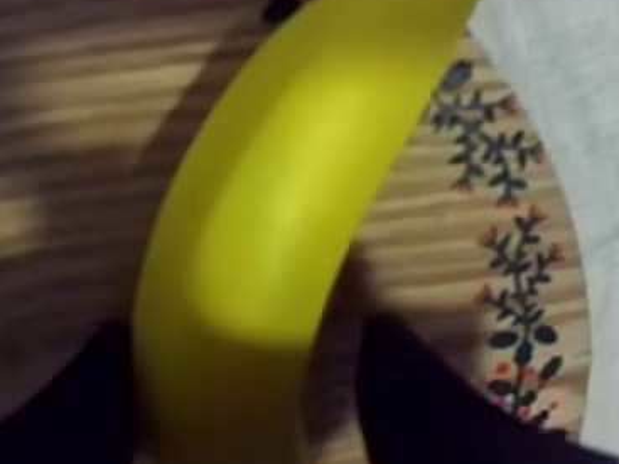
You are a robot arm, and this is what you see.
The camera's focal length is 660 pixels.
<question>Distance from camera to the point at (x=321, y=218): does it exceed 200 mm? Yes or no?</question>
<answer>No</answer>
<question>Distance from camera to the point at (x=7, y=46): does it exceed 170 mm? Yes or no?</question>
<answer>No</answer>
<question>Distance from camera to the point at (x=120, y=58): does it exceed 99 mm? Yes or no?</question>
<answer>Yes</answer>
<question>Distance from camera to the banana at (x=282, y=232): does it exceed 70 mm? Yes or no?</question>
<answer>Yes</answer>
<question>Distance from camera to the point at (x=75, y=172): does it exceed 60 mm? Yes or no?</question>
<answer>Yes</answer>
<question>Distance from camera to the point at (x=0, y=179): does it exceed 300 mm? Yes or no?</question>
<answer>No</answer>
